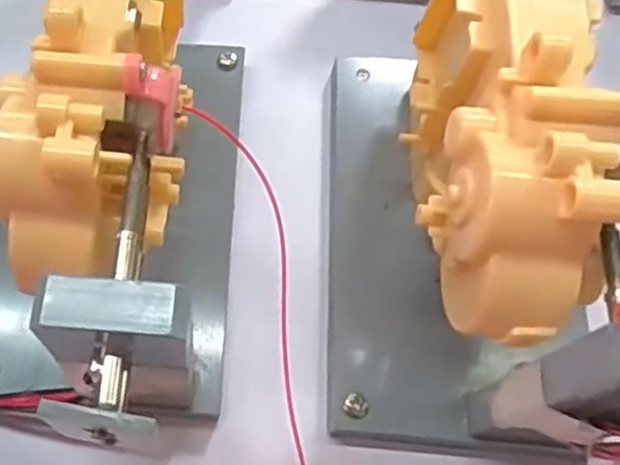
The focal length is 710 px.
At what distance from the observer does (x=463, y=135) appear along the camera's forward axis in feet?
0.520

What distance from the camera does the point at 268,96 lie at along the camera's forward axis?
0.243 meters

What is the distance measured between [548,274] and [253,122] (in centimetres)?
11.5

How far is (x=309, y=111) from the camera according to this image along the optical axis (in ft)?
0.802

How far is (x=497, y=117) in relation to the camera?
0.520 ft

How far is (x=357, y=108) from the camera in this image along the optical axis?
233 millimetres

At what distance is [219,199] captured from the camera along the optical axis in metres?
0.219

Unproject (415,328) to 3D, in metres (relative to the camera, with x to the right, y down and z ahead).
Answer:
(0.028, 0.027, 0.209)

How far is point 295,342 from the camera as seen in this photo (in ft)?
0.681

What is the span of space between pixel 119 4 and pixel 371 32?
0.411 feet

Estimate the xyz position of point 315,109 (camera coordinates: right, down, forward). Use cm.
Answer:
(0.0, -4.2, 24.5)

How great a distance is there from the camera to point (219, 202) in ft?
0.716

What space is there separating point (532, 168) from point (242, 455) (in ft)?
0.349

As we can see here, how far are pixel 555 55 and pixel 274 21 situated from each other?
0.125 metres

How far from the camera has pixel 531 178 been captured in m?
0.149

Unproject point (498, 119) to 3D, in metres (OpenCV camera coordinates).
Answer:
(0.038, -0.024, 0.158)
